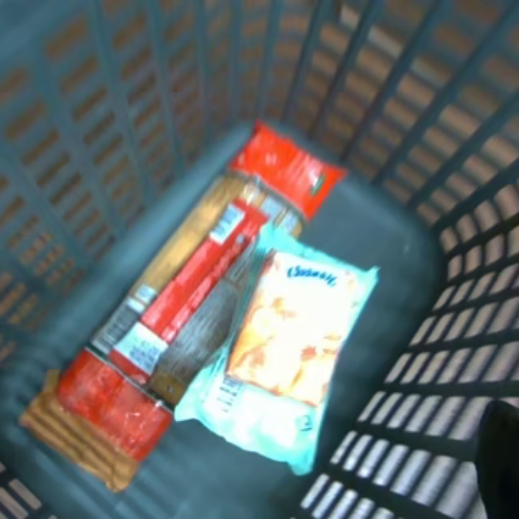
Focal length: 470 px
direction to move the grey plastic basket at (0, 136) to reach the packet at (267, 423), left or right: right
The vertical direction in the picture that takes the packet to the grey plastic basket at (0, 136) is up.
